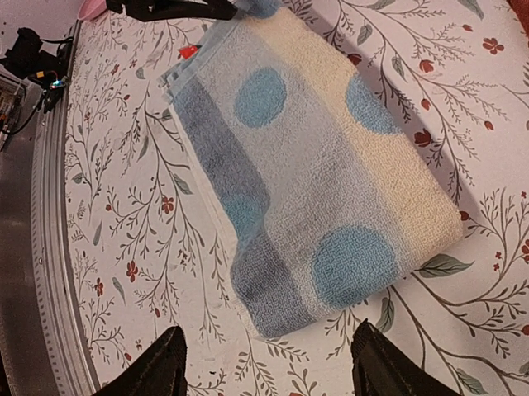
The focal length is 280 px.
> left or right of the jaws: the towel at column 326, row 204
Going by the photo, right.
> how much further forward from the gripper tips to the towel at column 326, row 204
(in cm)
6.3 cm along the approach axis.
